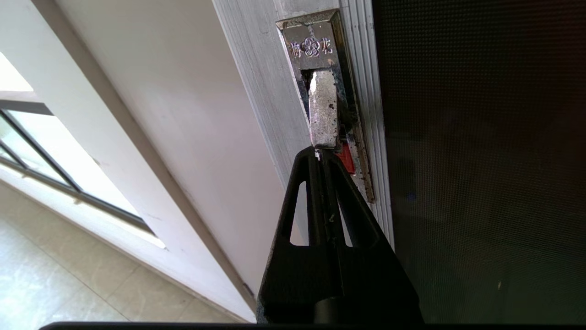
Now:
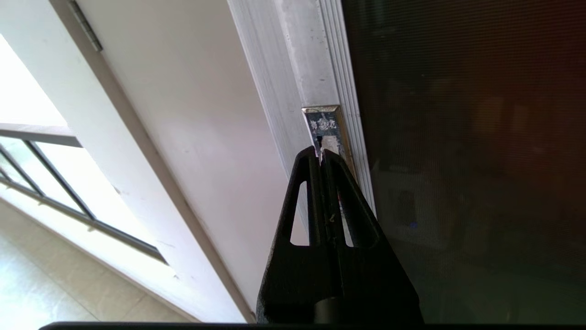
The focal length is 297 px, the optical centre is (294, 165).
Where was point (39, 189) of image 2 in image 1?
[21, 161]
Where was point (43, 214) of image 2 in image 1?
[29, 187]
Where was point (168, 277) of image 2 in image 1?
[158, 249]
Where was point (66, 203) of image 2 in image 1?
[50, 175]
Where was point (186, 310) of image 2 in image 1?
[179, 281]
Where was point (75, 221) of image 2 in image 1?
[61, 194]
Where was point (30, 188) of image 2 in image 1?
[12, 160]
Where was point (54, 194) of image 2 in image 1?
[37, 166]
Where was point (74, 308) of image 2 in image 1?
[68, 280]
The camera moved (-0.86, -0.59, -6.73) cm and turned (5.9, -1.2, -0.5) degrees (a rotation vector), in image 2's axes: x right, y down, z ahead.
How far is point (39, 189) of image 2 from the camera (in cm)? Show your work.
In image 1: (21, 161)
Lens distortion: small
Without the rotation = (21, 161) rotated by (-5.9, 1.2, 0.5) degrees = (31, 189)
Parallax in x = 31 - 39 = -8 px, too small to triangulate
Depth ≈ 271.8 cm
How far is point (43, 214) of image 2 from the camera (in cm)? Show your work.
In image 1: (29, 187)
Lens distortion: small
Without the rotation = (29, 187) rotated by (-5.9, 1.2, 0.5) degrees = (36, 215)
Parallax in x = 36 - 43 = -7 px, too small to triangulate
Depth ≈ 289.8 cm
